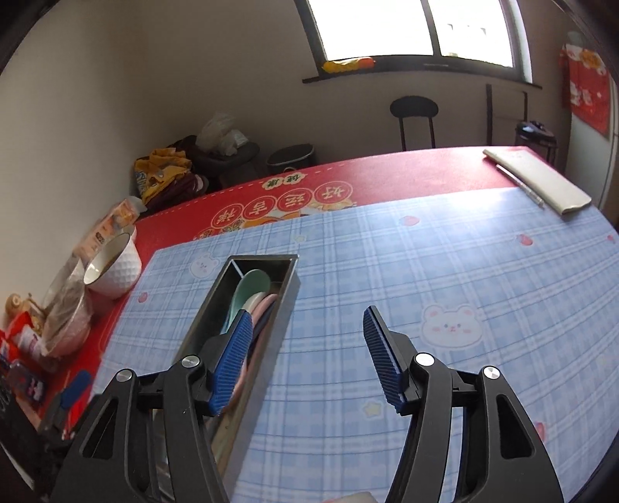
Estimate depth: the spot at pixel column 433, row 338.
a) 9.8 centimetres
b) 19.1 centimetres
b
how far away is the spot at pixel column 494, row 197 from the camera in this shot
a) 30.1 centimetres
b) 44.5 centimetres
c) 20.4 centimetres
a
distance from camera to the spot at pixel column 244, row 302?
a) 25.5 centimetres
b) 11.9 centimetres
a
Guess how far the spot at pixel column 383, row 197 is from the lens.
a) 8.6 centimetres
b) 77.8 centimetres
c) 17.9 centimetres
d) 37.3 centimetres
d
Measure the straight-line distance from the spot at pixel column 357, row 417 to the spot at pixel column 244, row 302.
a) 26.3 centimetres
b) 16.5 centimetres
c) 41.9 centimetres
b
